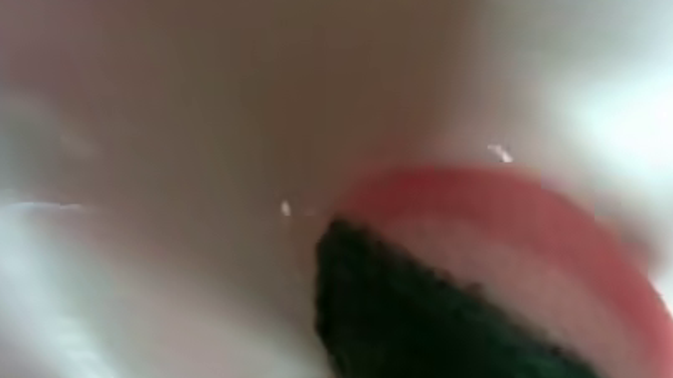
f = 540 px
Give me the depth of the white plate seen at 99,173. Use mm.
~84 millimetres
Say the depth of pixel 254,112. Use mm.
~76 millimetres
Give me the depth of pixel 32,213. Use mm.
~88 millimetres
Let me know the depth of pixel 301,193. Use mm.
~82 millimetres
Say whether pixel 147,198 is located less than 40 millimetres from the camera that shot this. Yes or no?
no
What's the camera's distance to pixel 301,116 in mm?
~75 millimetres
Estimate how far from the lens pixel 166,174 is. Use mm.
~83 millimetres
